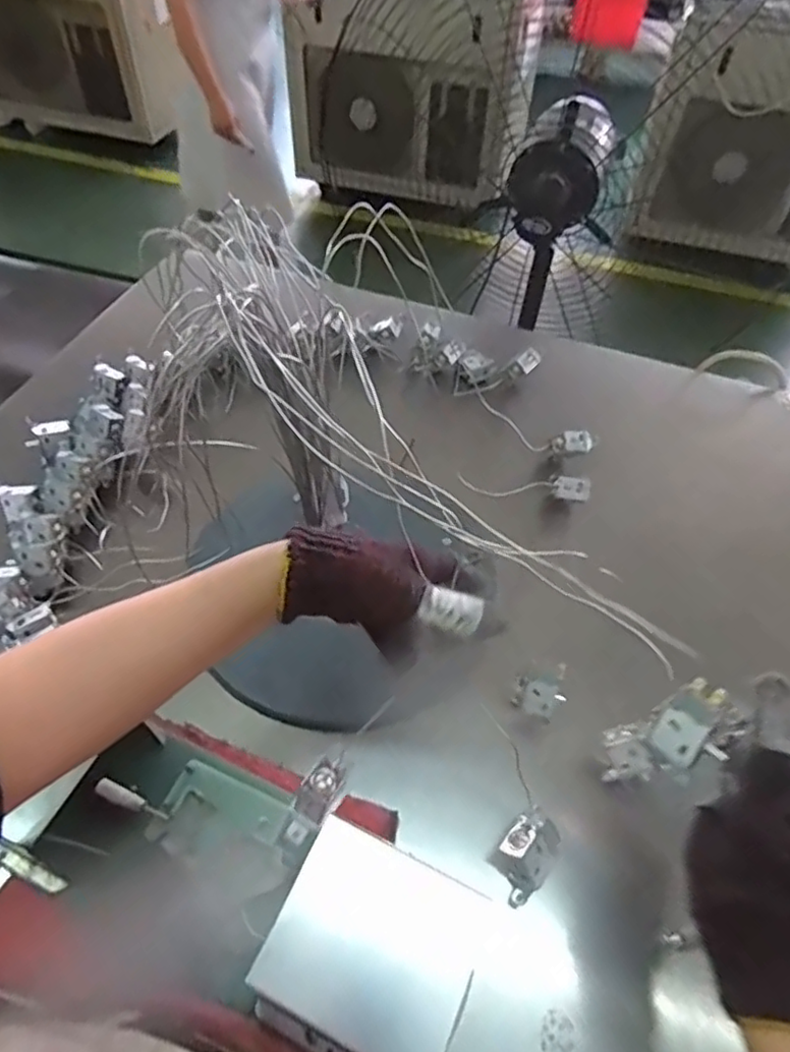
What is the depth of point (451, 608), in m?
0.41
